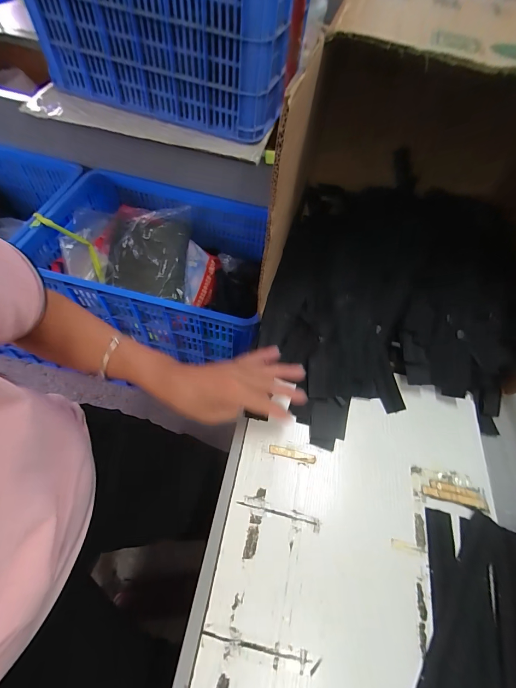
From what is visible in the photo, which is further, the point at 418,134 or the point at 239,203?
the point at 239,203

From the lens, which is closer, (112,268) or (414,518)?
(414,518)

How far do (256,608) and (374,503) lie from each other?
0.170 m

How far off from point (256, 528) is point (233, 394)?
0.492ft

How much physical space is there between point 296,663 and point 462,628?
0.172 meters

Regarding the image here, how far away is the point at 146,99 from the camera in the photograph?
2.478 ft

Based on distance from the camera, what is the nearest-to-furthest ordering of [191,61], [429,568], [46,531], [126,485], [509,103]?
1. [46,531]
2. [429,568]
3. [126,485]
4. [509,103]
5. [191,61]

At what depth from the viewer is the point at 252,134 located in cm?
75.3

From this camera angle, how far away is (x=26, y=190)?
0.986 m

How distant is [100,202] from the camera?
0.905 m

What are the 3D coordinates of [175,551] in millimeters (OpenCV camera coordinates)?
(-238, 601, 900)

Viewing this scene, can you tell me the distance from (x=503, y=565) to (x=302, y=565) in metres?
0.223

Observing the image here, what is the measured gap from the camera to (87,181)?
0.883 metres

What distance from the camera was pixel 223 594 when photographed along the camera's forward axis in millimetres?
314

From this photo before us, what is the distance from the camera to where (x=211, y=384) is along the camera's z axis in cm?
35.7

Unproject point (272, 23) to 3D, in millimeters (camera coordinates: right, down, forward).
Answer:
(29, -649, 629)

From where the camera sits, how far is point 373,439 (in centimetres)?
41.0

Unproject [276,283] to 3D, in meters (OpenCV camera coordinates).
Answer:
(0.029, -0.096, 0.488)

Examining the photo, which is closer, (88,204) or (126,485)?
(126,485)

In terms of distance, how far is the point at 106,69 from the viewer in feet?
2.376

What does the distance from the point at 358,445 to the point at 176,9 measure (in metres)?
0.857

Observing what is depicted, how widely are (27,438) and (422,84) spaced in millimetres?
717

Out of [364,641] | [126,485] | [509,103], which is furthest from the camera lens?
[509,103]
